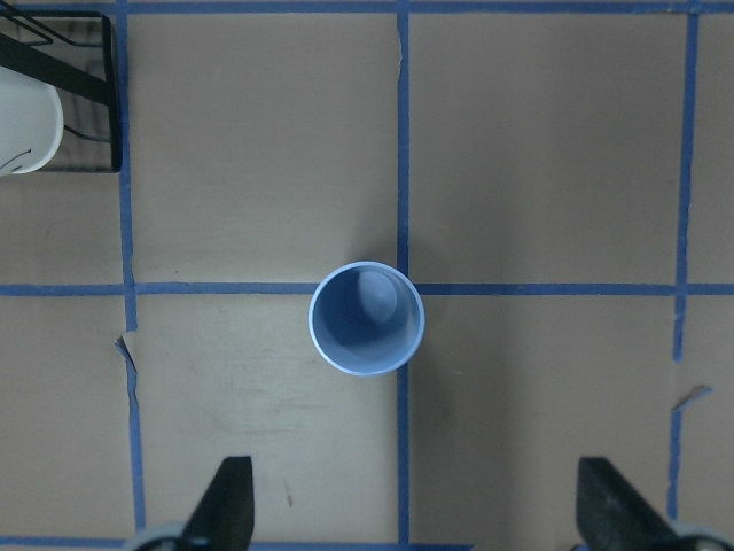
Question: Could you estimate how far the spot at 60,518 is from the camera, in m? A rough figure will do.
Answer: The camera is 0.49 metres from the spot at 60,518.

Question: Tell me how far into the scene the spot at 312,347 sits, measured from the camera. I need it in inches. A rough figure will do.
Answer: Approximately 18 inches.

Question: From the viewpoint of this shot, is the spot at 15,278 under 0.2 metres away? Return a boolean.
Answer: False

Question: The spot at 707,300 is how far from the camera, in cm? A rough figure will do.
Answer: 46 centimetres or so.

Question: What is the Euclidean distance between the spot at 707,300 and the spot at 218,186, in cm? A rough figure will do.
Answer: Somewhere around 43 centimetres.

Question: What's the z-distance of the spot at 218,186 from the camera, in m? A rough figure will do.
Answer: It's roughly 0.46 metres from the lens.

